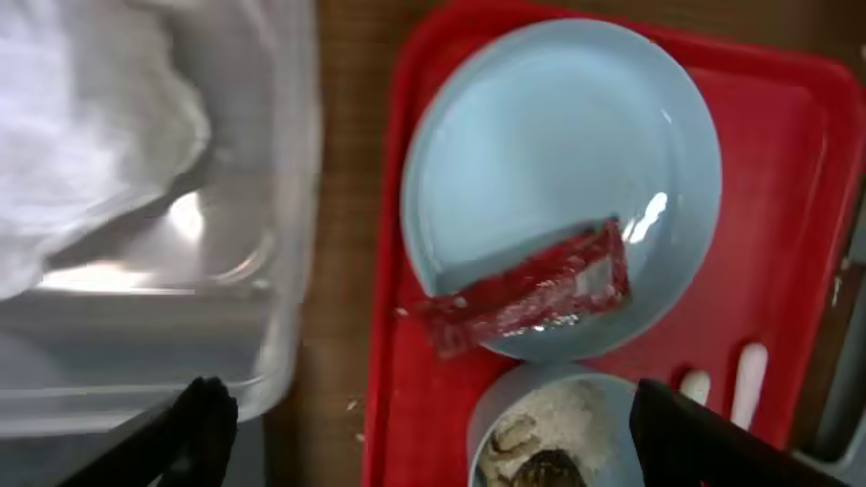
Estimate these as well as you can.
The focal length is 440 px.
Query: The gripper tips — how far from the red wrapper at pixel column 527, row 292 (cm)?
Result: 14.8 cm
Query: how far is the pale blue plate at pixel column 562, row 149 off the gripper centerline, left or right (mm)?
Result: right: 74 mm
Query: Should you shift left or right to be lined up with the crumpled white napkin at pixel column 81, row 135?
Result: left
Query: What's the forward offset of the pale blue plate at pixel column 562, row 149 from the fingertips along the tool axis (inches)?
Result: 7.0 in
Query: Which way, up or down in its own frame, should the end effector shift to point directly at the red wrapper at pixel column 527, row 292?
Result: down
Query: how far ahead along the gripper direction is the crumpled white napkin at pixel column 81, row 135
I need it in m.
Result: 0.102 m
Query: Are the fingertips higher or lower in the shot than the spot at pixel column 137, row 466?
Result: higher
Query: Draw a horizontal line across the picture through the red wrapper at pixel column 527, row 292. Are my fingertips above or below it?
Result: below
